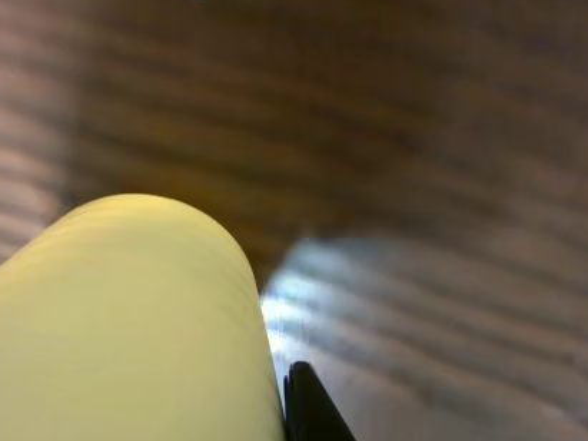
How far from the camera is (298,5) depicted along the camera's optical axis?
0.333 ft

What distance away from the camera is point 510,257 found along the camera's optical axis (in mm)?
122

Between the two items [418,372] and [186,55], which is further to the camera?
[418,372]

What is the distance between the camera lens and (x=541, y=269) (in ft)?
0.405

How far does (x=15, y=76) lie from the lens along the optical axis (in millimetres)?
110

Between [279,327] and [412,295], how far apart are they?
0.038 metres

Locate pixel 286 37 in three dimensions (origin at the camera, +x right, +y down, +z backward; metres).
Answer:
(-0.002, -0.041, -0.104)

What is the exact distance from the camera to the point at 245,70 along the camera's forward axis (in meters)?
0.107

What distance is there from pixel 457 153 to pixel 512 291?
0.042m

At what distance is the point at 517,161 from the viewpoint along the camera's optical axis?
11.3 centimetres

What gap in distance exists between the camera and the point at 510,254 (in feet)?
0.400

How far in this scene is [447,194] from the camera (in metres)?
0.117

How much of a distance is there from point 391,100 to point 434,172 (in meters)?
0.021

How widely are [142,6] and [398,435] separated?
141 mm

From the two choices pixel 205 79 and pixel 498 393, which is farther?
pixel 498 393

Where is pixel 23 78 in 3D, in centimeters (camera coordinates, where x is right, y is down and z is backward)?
(-6.7, -3.5, -11.0)
